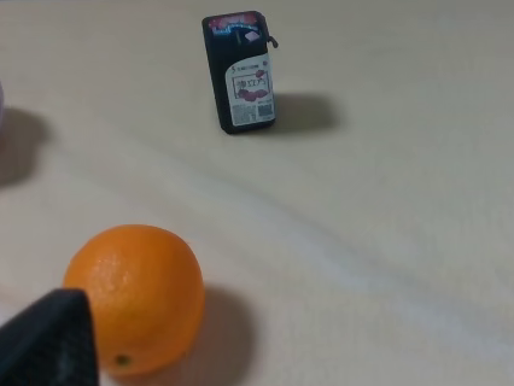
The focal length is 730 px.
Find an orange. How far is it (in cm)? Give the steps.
Position in the image: (138, 273)
Opposite edges: (111, 229), (170, 362)
Span in pixels = sqrt((170 - 111)^2 + (362 - 229)^2) = 145 px
True span: about 7.6 cm
Depth = focal length * true span / span in pixels = 730 * 7.6 / 145 = 38.3 cm
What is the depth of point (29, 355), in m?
0.094
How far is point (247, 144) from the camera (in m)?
0.530
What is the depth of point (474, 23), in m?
0.643
